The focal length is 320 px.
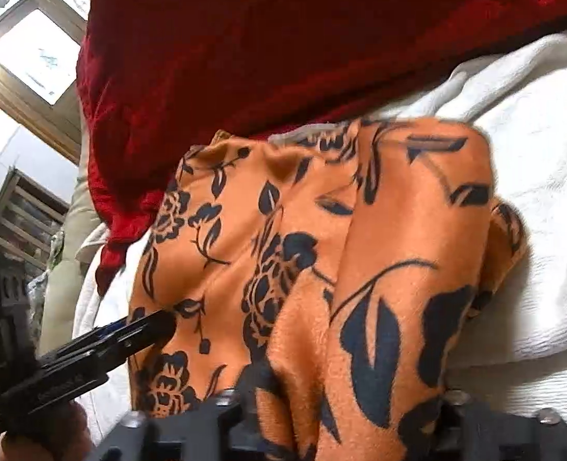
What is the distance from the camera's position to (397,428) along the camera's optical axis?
0.059m

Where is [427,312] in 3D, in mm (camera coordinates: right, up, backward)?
(31, -18, -63)

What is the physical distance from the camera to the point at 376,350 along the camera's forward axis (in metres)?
0.065

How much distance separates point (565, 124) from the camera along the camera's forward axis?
11.2cm

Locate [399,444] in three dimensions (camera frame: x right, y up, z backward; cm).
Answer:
(2.5, -4.9, -5.8)

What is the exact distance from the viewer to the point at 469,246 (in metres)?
0.065

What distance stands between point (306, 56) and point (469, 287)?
1.059 feet

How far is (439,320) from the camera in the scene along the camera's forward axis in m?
0.063

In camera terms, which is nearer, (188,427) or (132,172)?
(188,427)

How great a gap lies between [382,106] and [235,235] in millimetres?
195

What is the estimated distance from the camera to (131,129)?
17.76 inches

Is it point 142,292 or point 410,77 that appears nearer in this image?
point 142,292

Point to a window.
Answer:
(20, 25)

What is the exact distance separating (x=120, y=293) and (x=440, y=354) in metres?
0.369

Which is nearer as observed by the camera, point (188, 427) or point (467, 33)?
point (188, 427)

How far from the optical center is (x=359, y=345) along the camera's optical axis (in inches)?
2.68

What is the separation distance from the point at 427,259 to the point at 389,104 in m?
0.248

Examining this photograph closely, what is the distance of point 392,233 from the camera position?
7.3 centimetres
